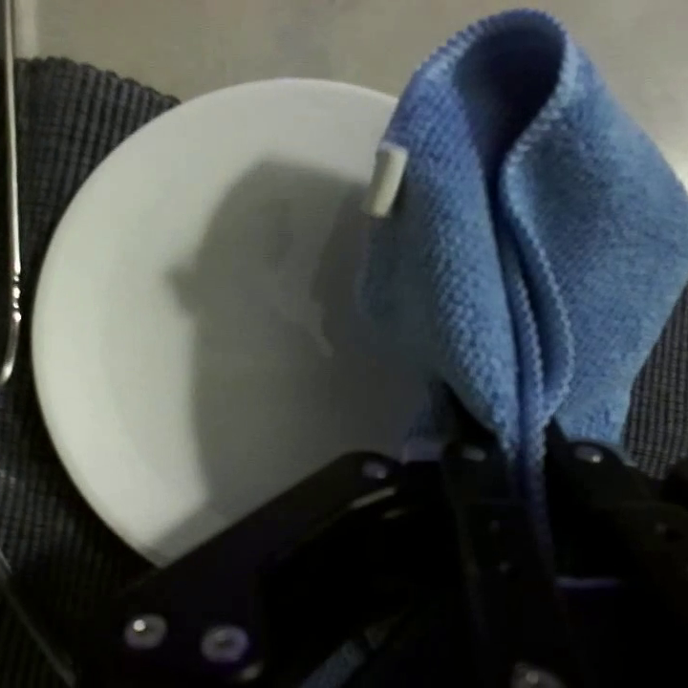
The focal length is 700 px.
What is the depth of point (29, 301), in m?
0.181
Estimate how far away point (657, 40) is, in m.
0.230
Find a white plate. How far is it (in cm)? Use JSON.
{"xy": [214, 380], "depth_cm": 18.3}
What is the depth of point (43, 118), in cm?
18.5
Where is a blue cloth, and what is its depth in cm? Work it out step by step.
Pixel: (537, 242)
Edge pixels: (400, 98), (637, 372)
Size in pixels = √((637 − 400)² + (372 − 98)²) = 362 px
Actual size ≈ 7.9 cm
Distance from the camera = focal length × actual size ÷ size in pixels = 700 × 7.9 ÷ 362 = 15.3 cm
